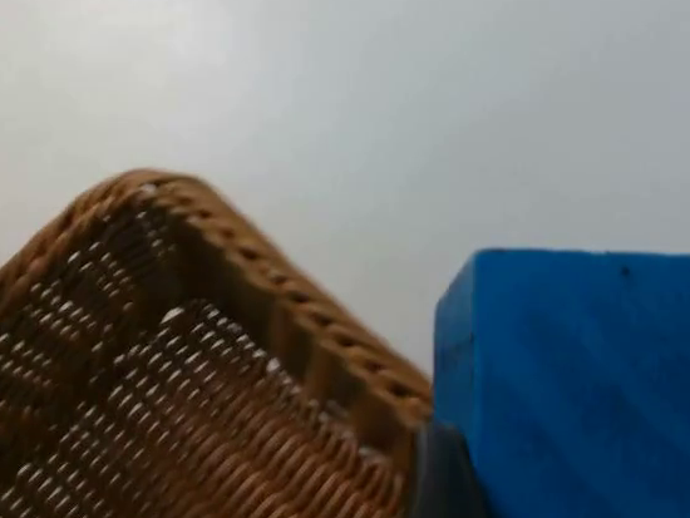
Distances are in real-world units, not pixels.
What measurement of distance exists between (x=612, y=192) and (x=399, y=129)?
0.106 m

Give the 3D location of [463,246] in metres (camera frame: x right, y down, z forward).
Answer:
(0.056, -0.006, 0.364)

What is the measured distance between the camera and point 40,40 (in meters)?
0.435

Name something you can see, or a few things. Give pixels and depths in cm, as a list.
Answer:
- blue cube [592, 404]: 10.6 cm

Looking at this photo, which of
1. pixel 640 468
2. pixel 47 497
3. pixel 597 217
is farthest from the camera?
pixel 597 217

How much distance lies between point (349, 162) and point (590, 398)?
28.9 centimetres

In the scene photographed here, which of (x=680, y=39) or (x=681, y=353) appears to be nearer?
(x=681, y=353)

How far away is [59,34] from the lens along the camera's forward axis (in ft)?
1.425

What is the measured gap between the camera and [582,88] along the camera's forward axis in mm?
378

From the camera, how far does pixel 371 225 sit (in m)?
0.374

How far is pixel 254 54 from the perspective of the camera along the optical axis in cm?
41.1

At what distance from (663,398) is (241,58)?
0.346 metres

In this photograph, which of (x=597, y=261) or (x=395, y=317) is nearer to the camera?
(x=597, y=261)

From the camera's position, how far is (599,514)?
10.2cm

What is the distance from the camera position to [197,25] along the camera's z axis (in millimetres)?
422

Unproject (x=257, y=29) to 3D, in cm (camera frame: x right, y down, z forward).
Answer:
(-4.7, -12.4, 41.5)

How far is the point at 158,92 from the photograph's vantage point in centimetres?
41.3

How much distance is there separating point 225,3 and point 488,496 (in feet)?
1.222
